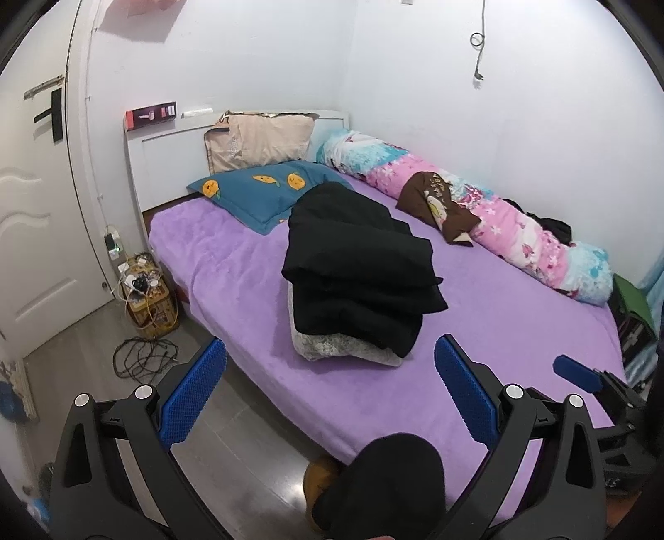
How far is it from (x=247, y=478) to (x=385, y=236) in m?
0.865

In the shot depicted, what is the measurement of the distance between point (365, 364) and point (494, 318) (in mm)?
511

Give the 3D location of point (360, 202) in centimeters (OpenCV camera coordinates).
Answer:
(7.9, -16.8, 61.3)

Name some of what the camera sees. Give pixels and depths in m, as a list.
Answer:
- purple bed (498, 332): 0.680 m
- rolled floral quilt (498, 216): 1.103 m
- dark-clad knee (390, 482): 0.269 m
- grey folded garment (332, 347): 0.489 m
- brown garment (436, 204): 1.154 m

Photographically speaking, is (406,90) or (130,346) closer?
(130,346)

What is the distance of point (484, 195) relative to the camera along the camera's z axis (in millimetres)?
1208

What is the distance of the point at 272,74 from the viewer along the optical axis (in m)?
1.136

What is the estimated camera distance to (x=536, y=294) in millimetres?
867

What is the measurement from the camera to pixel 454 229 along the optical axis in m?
1.072

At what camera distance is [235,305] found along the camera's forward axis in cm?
65.8

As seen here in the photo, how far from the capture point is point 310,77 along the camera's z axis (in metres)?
1.349

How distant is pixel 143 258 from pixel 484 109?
2070 millimetres

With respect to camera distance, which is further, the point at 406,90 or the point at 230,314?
the point at 406,90

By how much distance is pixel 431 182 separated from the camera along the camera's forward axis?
1.210 metres

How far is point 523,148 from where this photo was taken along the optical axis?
3.482 feet

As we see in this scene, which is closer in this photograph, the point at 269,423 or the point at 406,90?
the point at 269,423

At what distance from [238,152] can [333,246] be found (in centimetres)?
96.7

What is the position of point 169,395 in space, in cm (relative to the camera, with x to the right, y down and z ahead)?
(-5.5, 4.3, 6.9)
